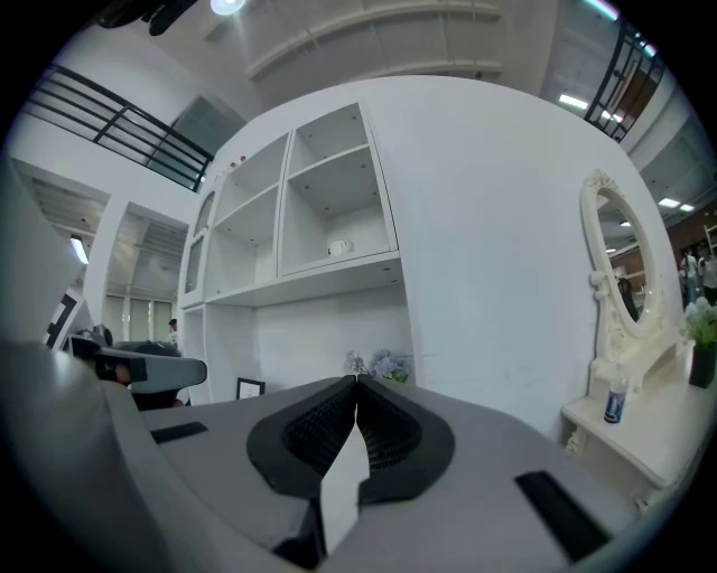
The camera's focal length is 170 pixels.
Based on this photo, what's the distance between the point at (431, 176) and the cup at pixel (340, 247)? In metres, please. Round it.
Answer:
approximately 0.45 metres
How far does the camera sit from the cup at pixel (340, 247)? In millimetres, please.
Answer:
approximately 459 millimetres
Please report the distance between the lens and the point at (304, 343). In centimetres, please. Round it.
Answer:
approximately 62 centimetres
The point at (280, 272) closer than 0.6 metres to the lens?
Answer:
yes
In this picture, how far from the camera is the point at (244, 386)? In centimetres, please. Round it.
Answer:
approximately 55 centimetres
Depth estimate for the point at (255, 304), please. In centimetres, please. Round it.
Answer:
approximately 67 centimetres
